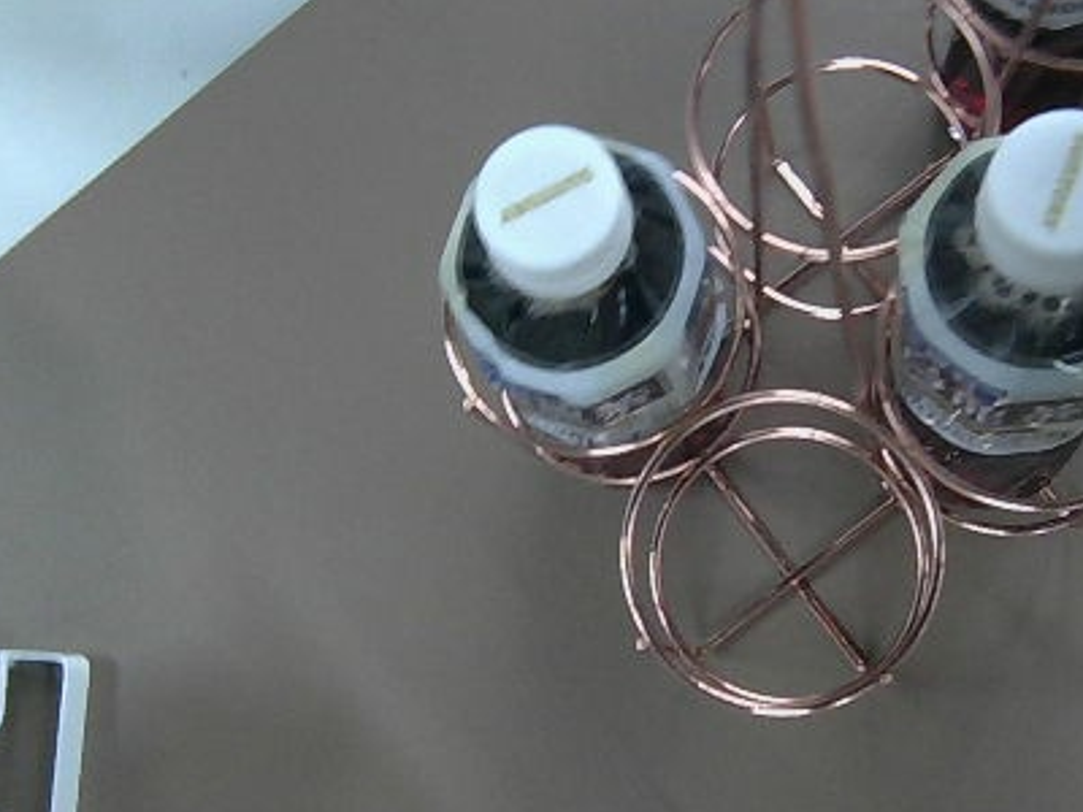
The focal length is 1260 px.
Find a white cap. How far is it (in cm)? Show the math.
Location: (553, 212)
Edges: (521, 134), (586, 292)
Apparent span = √((586 − 521)² + (292 − 134)²) = 171 px
True span ≈ 4.0 cm
Depth = focal length × true span / apparent span = 1260 × 4.0 / 171 = 29.5 cm
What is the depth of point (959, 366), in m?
0.309
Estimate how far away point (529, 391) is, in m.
0.337
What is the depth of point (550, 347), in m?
0.319
